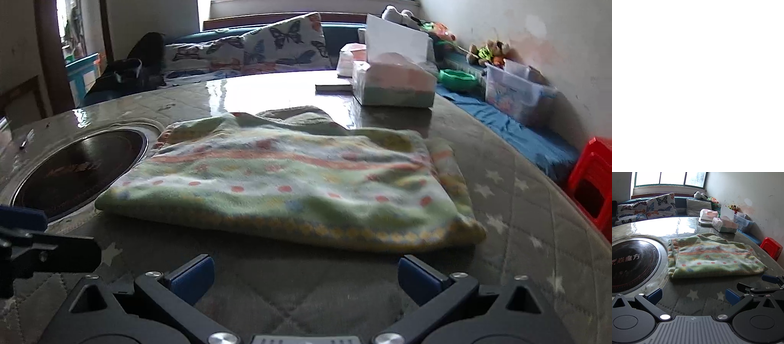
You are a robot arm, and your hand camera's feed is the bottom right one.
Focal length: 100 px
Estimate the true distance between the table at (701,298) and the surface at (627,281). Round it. The direct distance between the table at (701,298) and the surface at (627,281) works out to 0.17 m.
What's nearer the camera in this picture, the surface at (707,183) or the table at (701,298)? Of the surface at (707,183) and the table at (701,298), the camera is closer to the table at (701,298).
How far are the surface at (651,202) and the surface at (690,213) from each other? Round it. The Euclidean distance from the surface at (651,202) to the surface at (690,213) measures 0.80 m.
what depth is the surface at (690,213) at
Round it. The distance from the camera to the surface at (690,213) is 1.85 m.
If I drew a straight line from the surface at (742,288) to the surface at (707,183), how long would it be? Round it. A string stretched from the surface at (742,288) to the surface at (707,183) would measure 3.22 m.
